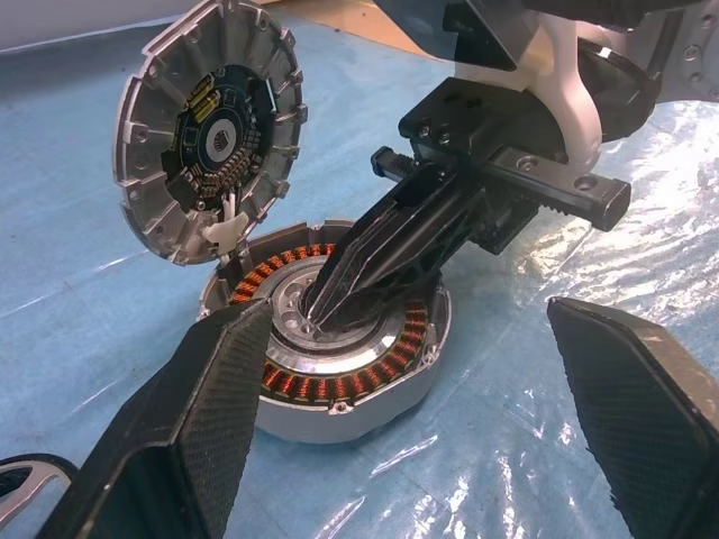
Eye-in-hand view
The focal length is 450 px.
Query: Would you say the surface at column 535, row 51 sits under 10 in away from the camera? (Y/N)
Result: Y
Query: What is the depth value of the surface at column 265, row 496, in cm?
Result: It's 15.0 cm away.
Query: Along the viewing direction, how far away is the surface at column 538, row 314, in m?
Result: Its depth is about 0.211 m.
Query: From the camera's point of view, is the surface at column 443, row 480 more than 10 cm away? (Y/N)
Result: Y
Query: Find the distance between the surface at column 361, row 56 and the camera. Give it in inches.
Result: 18.3 in or so.
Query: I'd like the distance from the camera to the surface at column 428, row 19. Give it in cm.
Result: The surface at column 428, row 19 sits about 12.5 cm away.
